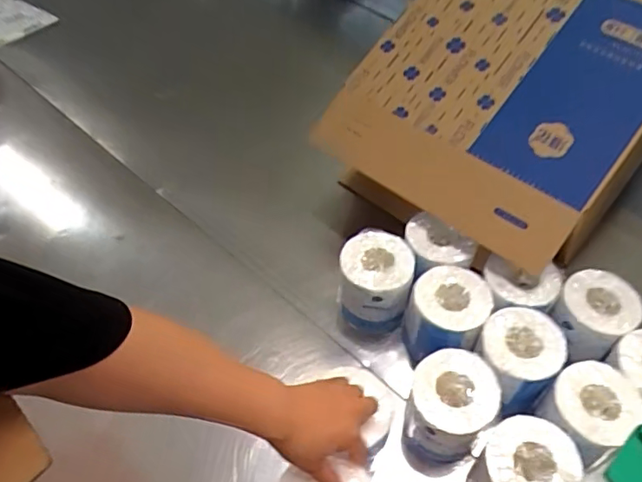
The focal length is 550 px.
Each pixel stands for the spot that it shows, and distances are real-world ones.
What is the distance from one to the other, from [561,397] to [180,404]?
0.42m

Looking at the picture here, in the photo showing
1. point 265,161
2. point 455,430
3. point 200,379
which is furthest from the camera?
point 265,161

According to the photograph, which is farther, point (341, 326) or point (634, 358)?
point (341, 326)

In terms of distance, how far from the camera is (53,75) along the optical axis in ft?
4.64

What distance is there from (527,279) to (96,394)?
1.740 ft

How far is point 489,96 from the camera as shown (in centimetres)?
76.8

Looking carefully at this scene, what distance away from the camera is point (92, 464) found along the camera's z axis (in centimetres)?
68.0

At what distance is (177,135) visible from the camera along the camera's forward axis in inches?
55.81

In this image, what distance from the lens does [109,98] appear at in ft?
4.75

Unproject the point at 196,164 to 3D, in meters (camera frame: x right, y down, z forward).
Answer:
(-0.309, -0.190, 1.384)

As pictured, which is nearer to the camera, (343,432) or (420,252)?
(343,432)

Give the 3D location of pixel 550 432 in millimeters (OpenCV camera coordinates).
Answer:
(250, 209, 579)

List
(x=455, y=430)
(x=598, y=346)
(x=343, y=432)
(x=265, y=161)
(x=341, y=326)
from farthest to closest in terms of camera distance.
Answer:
(x=265, y=161) → (x=341, y=326) → (x=598, y=346) → (x=455, y=430) → (x=343, y=432)

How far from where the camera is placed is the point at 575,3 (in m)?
0.81

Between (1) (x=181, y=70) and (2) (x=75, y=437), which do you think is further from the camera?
(1) (x=181, y=70)

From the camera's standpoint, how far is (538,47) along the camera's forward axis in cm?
83.0

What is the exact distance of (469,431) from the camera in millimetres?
589

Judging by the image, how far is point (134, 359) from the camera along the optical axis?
16.38 inches

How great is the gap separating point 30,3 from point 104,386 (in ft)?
4.31

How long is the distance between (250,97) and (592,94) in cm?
85.6

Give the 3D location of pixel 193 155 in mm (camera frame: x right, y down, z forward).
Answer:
(-317, -213, 1394)

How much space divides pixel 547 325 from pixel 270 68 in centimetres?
99.6

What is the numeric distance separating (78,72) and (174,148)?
0.32m
